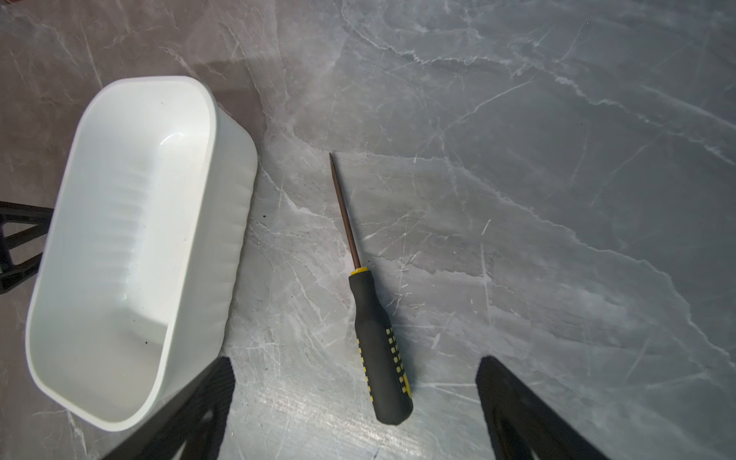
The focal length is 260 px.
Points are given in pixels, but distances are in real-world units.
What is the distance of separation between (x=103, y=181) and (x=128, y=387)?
0.580ft

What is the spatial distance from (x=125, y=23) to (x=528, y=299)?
55.4 centimetres

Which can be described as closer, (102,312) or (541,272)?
(541,272)

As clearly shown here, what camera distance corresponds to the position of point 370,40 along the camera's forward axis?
9.15 inches

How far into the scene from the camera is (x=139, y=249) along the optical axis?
0.273 metres

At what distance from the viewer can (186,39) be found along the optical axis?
308 mm

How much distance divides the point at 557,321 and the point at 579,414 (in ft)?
0.166

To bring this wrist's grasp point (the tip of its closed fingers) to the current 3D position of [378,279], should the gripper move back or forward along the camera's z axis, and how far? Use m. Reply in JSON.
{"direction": "forward", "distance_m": 0.107}

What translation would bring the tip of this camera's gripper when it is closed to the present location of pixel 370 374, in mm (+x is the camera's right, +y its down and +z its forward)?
(8, 42, 74)

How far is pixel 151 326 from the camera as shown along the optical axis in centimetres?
25.7

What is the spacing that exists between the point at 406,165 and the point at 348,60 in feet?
0.365

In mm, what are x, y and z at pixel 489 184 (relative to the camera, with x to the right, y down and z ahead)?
(94, -26, 187)

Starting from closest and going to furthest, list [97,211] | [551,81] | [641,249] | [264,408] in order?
[641,249]
[551,81]
[264,408]
[97,211]

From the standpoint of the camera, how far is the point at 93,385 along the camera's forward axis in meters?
0.211

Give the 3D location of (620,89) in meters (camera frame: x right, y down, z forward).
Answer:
(0.173, -0.083, 0.171)

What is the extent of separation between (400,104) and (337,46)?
3.41 inches

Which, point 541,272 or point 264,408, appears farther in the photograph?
point 264,408

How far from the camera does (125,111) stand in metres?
0.241

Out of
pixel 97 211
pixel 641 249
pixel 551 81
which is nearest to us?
pixel 641 249

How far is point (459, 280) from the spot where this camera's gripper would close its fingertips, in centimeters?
11.6

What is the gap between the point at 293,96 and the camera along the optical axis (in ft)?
0.819

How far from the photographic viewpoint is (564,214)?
0.171 meters

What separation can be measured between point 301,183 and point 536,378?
0.219 metres

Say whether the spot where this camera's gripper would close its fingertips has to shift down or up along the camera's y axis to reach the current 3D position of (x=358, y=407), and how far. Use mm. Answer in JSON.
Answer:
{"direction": "down", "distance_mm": 79}

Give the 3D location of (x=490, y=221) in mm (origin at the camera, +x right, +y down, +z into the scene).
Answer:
(93, -1, 184)

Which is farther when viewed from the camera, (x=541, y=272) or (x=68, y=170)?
(x=68, y=170)

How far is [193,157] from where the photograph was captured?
27.0cm
